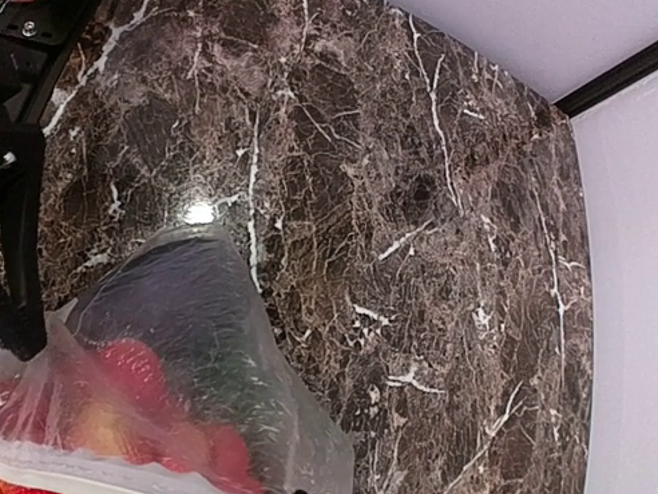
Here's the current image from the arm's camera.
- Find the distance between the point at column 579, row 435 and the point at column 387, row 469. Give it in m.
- 0.324 m
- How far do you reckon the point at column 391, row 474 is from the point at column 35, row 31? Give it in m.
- 0.504 m
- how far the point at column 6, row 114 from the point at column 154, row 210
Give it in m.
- 0.225 m
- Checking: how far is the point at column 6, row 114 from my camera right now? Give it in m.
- 0.114 m
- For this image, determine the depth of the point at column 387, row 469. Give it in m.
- 0.371 m
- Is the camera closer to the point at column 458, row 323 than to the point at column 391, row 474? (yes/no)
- no
